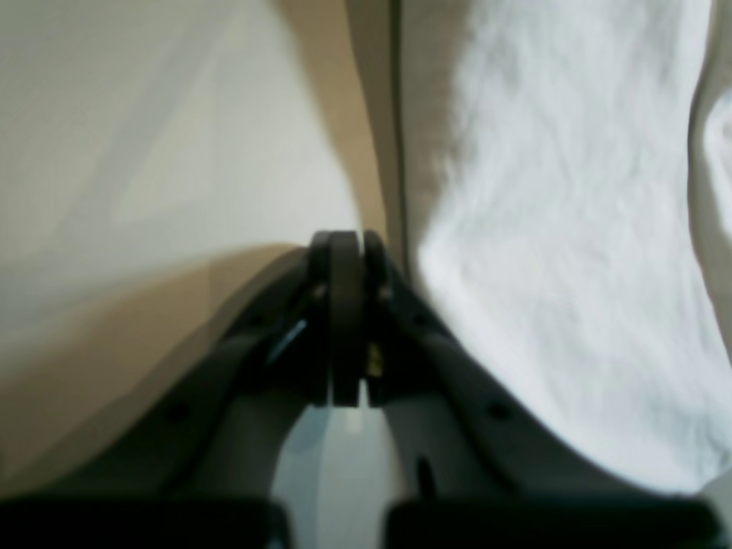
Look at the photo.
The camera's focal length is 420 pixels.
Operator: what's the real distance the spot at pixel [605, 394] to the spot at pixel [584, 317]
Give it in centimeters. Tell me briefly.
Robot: Close to 3.1 cm.
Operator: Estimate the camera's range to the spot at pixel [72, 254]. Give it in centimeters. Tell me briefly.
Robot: Its depth is about 9.7 cm.
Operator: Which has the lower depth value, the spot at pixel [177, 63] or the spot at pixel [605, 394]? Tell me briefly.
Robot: The nearer one is the spot at pixel [177, 63].
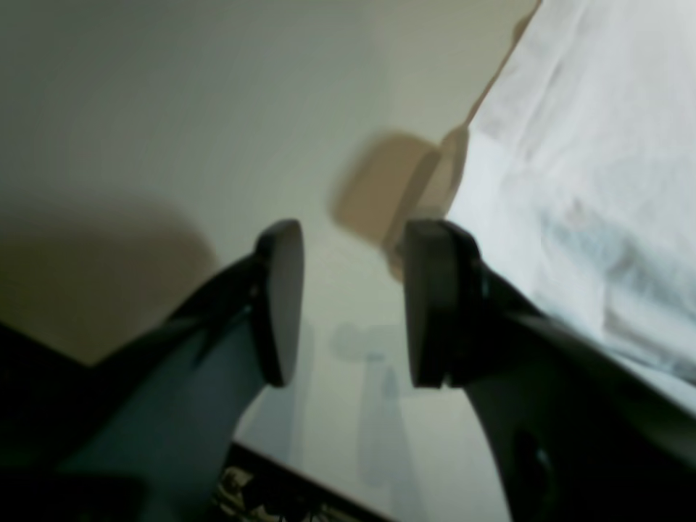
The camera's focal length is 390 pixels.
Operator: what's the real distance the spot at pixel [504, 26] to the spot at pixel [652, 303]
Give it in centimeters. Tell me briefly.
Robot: Close to 19.8 cm.
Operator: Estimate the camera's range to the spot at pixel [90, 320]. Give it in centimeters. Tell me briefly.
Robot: Its depth is about 17.3 cm.
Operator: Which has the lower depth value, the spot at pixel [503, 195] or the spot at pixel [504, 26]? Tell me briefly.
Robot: The nearer one is the spot at pixel [503, 195].
